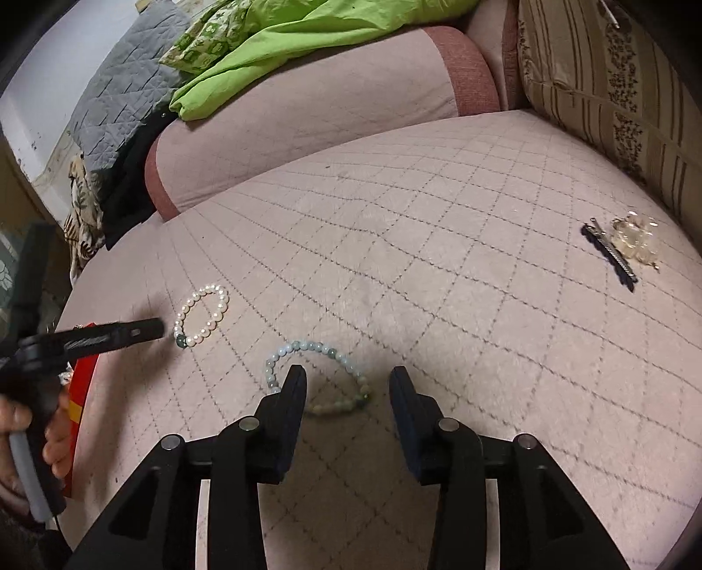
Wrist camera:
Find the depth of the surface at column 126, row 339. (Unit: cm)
around 14.2 centimetres
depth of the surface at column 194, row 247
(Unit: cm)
around 32.3 centimetres
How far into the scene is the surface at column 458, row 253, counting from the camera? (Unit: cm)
around 17.1 centimetres
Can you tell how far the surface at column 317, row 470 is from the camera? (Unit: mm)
around 118 millimetres
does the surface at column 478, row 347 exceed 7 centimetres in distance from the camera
yes
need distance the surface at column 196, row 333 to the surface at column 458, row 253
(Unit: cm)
around 22.5 centimetres
